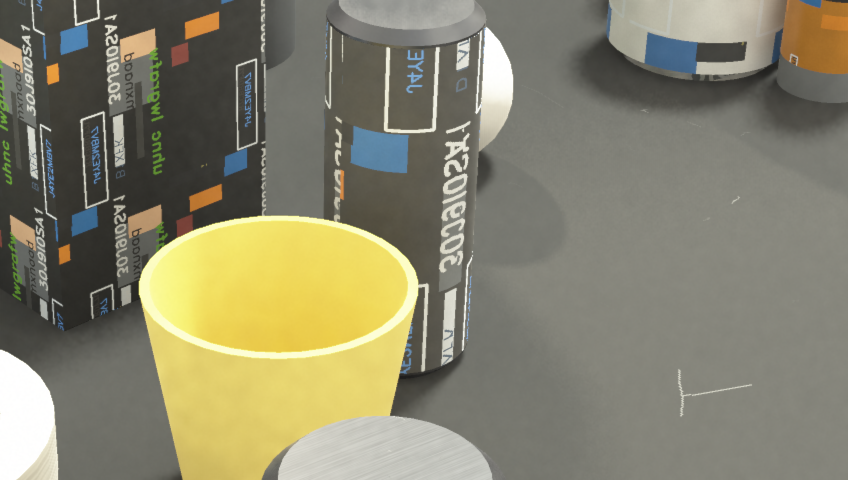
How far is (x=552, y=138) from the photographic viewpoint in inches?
33.11

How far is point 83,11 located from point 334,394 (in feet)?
0.577

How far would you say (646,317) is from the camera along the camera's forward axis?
2.331ft

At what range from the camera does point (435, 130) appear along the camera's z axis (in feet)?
2.025

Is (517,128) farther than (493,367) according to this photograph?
Yes

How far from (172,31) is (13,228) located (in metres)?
0.094

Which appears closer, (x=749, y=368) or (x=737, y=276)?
(x=749, y=368)

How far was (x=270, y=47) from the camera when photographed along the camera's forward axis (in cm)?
89.0

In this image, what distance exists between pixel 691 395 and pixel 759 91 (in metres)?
0.268

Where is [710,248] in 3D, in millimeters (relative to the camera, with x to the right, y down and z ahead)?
(116, 3, 759)

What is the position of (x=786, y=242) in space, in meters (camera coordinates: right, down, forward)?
(0.148, 0.001, 0.766)

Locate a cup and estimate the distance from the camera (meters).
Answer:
(273, 311), 0.612 meters

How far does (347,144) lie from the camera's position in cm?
62.5

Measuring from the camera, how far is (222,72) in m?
0.694

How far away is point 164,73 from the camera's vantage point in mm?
673

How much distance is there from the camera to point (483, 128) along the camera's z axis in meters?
0.785

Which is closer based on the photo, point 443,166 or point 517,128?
point 443,166

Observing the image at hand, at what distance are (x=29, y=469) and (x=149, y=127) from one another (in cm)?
15.3
